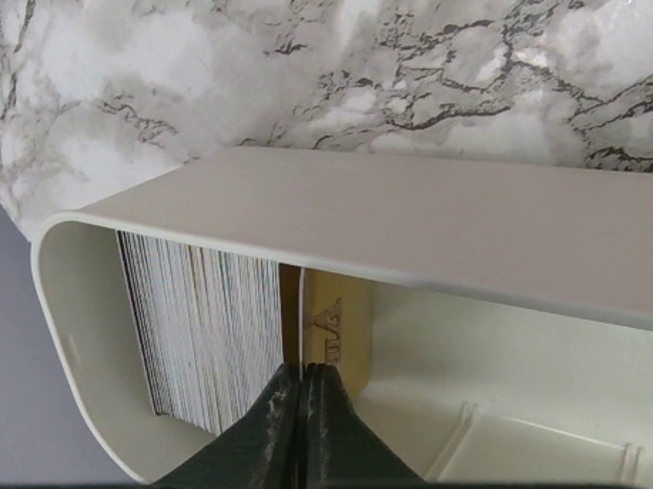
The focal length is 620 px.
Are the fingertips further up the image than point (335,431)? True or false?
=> True.
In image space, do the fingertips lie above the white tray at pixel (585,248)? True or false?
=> False.
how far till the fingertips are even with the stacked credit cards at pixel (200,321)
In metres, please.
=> Approx. 0.036 m.
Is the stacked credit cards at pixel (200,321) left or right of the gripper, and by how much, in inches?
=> Left: 1.4 in.
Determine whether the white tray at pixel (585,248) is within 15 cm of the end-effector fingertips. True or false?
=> True.
